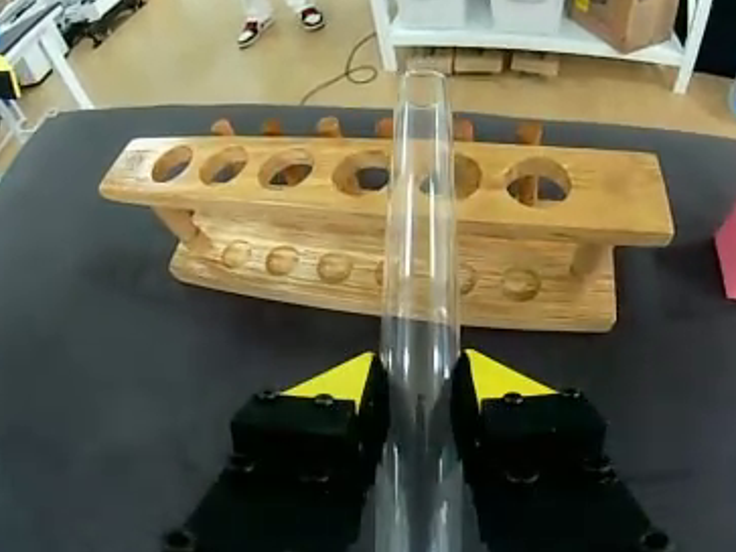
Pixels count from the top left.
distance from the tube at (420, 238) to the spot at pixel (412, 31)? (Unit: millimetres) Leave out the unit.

1512

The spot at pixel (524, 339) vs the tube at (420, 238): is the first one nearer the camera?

no

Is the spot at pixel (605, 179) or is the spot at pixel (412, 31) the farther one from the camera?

spot at pixel (412, 31)

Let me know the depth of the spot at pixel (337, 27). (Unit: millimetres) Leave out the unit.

1786

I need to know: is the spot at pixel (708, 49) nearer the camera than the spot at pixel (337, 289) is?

no

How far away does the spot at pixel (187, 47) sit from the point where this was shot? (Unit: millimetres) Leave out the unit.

2041

